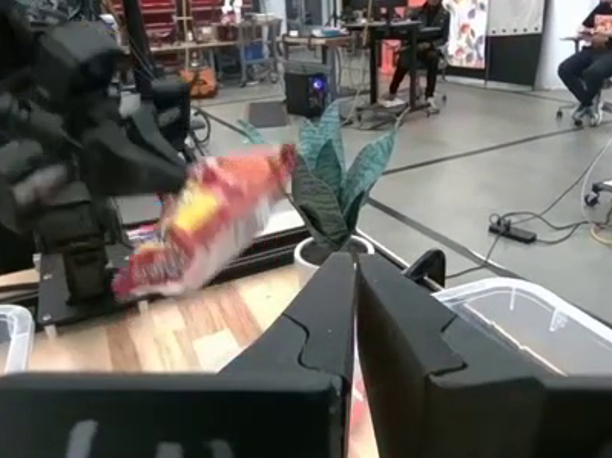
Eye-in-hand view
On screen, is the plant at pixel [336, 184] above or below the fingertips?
Above.

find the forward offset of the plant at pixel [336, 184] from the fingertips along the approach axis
0.428 meters.

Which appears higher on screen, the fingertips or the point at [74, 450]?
The fingertips.

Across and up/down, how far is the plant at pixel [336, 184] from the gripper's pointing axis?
Right 0.019 meters, down 0.134 meters.

